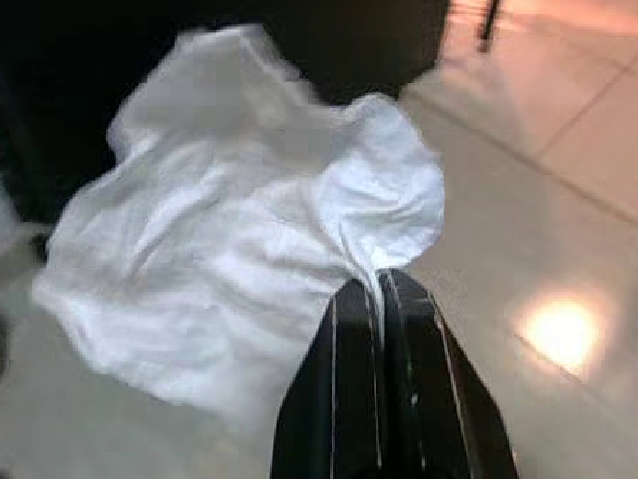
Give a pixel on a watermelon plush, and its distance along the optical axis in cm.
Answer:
I'd need a view that shows the watermelon plush, and this one doesn't.
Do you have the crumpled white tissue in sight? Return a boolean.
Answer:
true
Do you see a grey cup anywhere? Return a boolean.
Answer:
false
